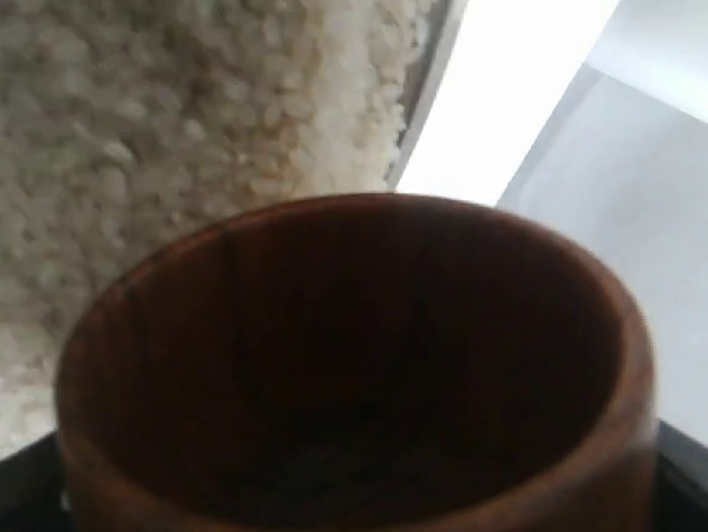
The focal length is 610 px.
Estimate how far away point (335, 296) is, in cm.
11.3
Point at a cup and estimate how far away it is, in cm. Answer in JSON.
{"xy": [365, 397], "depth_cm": 12.1}
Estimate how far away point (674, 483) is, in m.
0.077
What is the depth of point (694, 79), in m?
0.364
